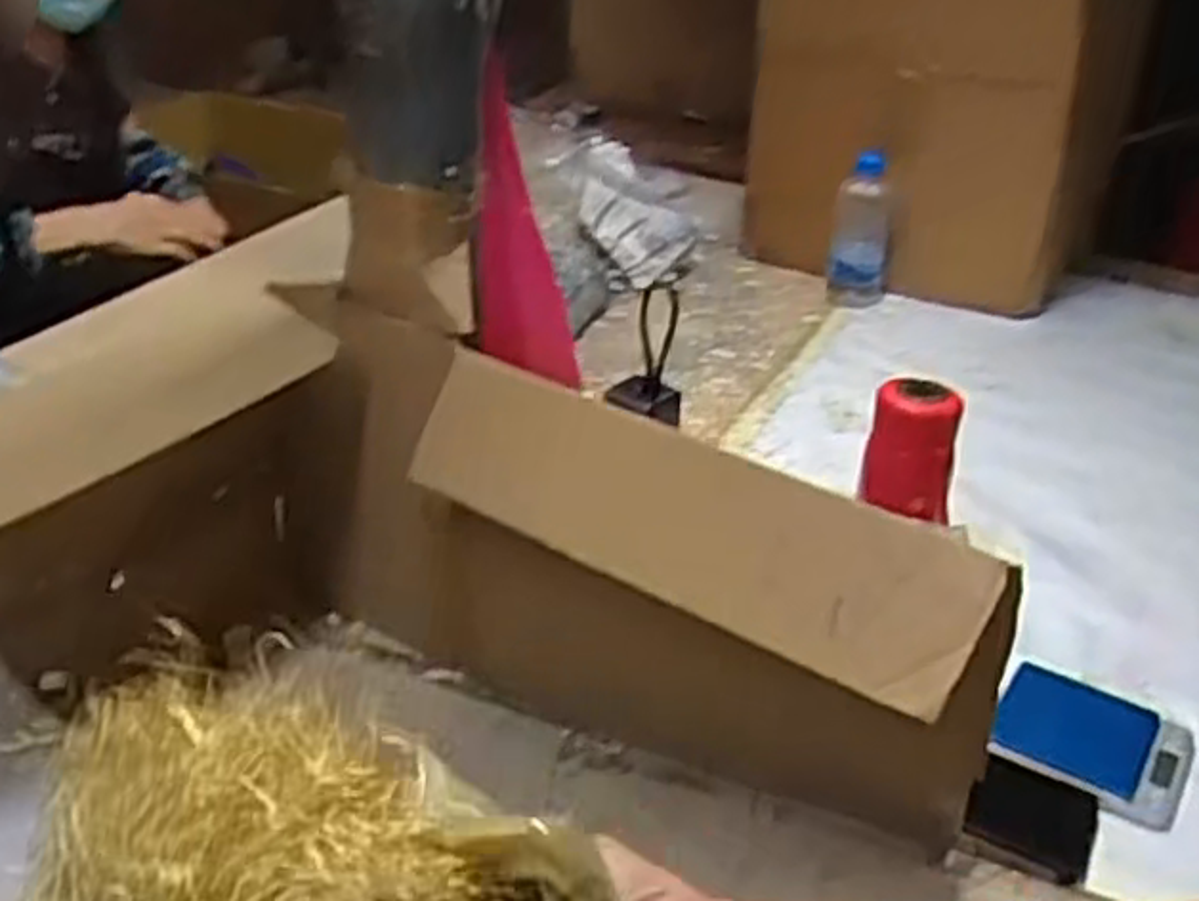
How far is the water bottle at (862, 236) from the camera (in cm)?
161.0
